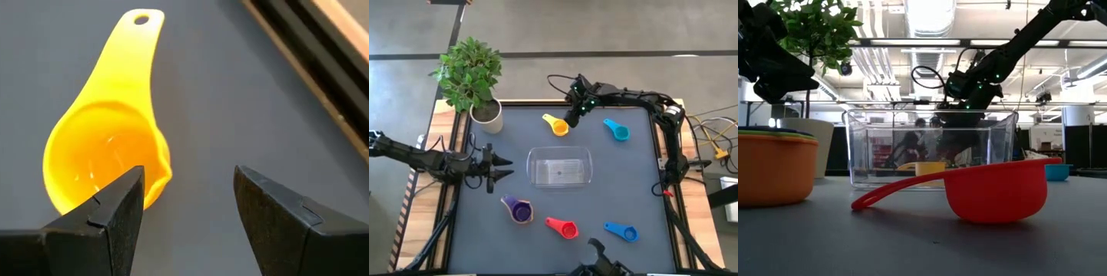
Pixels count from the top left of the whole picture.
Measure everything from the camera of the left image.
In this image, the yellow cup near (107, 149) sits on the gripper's left.
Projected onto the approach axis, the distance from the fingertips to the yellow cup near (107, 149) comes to 0.047 meters.
